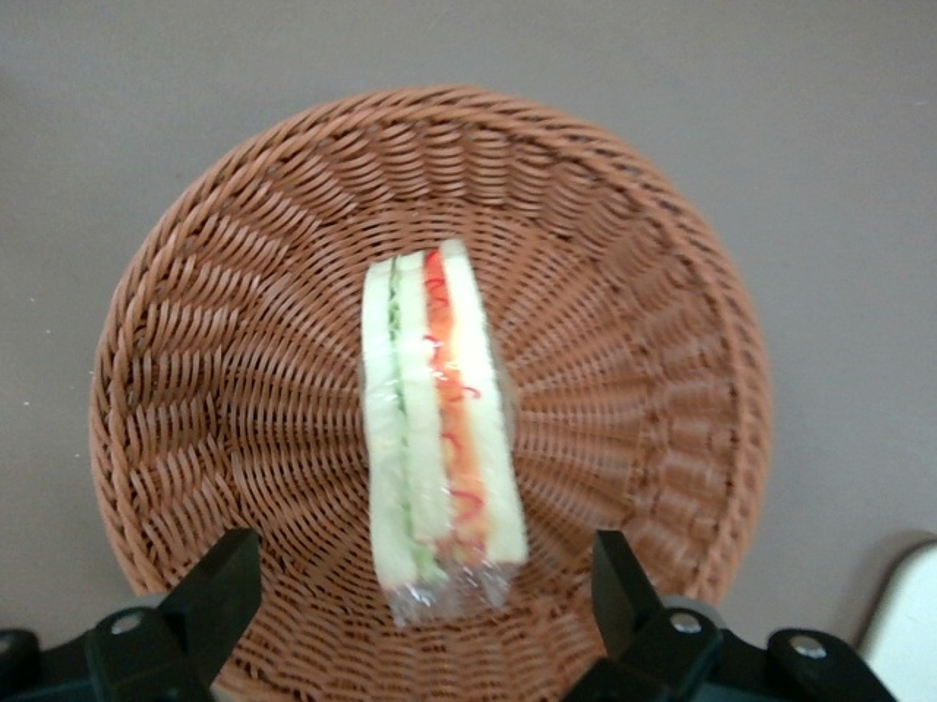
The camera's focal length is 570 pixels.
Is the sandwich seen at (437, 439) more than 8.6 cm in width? no
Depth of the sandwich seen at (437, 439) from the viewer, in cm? ~18.5 cm
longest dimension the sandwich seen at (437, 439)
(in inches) ~5.1 in
